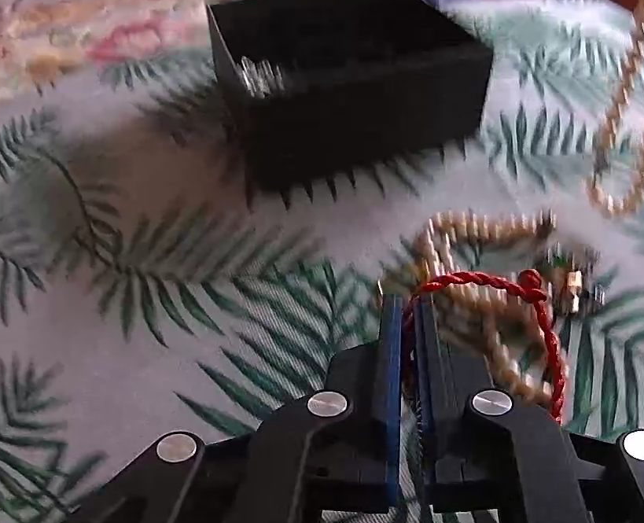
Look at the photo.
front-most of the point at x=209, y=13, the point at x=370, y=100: The point at x=370, y=100.
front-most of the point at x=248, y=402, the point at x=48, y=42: The point at x=248, y=402.
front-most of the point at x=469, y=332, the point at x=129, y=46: The point at x=469, y=332.
